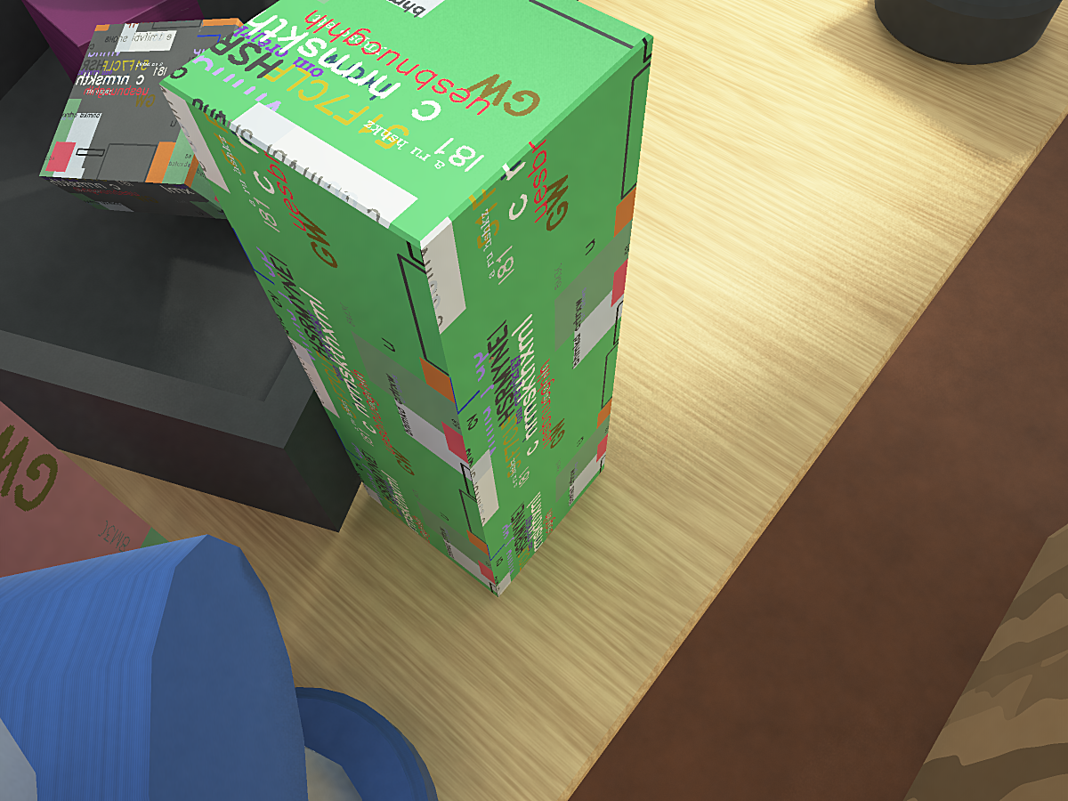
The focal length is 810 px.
<question>How far away from the viewer does the surface at (1032, 8) sit (cm)?</question>
<answer>42.2 centimetres.</answer>
<question>How far away from the viewer does the box at (439, 239) sit (cm)?</question>
<answer>13.7 centimetres.</answer>
<question>How far away from the viewer does the surface at (1023, 407) sit (cm)?</question>
<answer>103.0 centimetres.</answer>
<question>How far away from the viewer does the surface at (981, 579) sit (cm)?</question>
<answer>92.1 centimetres.</answer>
<question>How far away from the viewer does the surface at (618, 399) sit (cm)?</question>
<answer>35.0 centimetres.</answer>
<question>How far away from the viewer does the surface at (101, 37) sit (cm)?</question>
<answer>35.5 centimetres.</answer>
<question>What distance is the surface at (591, 149) from the camera at (cm)?</question>
<answer>16.4 centimetres.</answer>
<question>From the camera's point of view, is the surface at (967, 51) more than 30 centimetres away?</question>
<answer>Yes.</answer>
